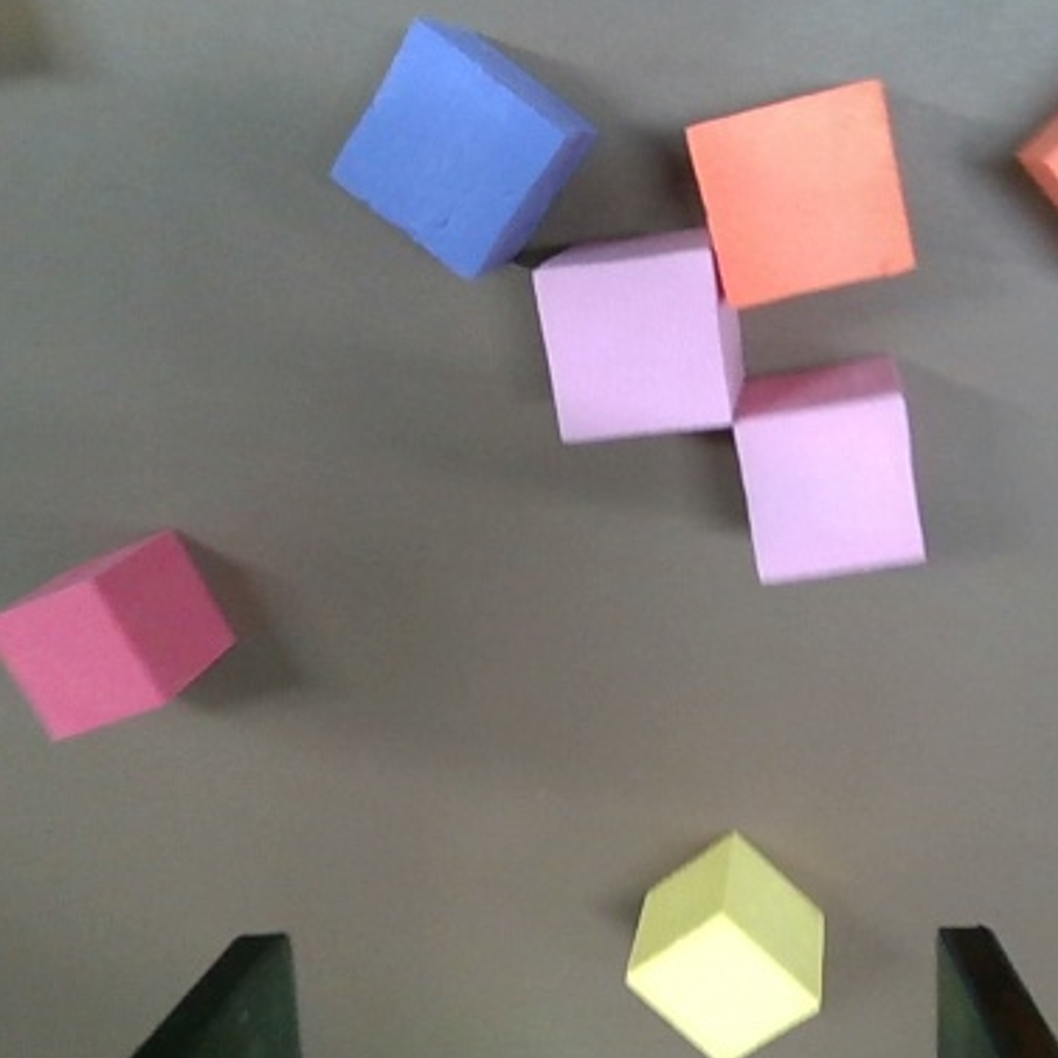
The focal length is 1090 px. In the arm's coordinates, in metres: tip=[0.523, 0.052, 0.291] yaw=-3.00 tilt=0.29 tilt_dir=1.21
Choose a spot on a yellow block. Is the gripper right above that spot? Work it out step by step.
Yellow block: at (724, 949)
Going straight down, the gripper lands at: (748, 477)
Gap right in the picture ≈ -0.009 m
Gap up in the picture ≈ -0.213 m
Picture right, in the arm's axes = (cos(yaw), sin(yaw)) = (cos(-3.00), sin(-3.00)) = (-0.990, -0.141)
Picture up, in the arm's axes = (-sin(yaw), cos(yaw)) = (0.141, -0.990)
Move = gap right * picture right + gap up * picture up = -0.009 * (-0.990, -0.141) + (-0.213) * (0.141, -0.990) = (-0.021, 0.212) m
Goal = tip + move = (0.523, 0.052) + (-0.021, 0.212) = (0.502, 0.264) m
Length of the move = sqrt((-0.021)^2 + 0.212^2) = 0.213 m
Lined up (within 0.02 m)? 0.213 >= 0.02, so no
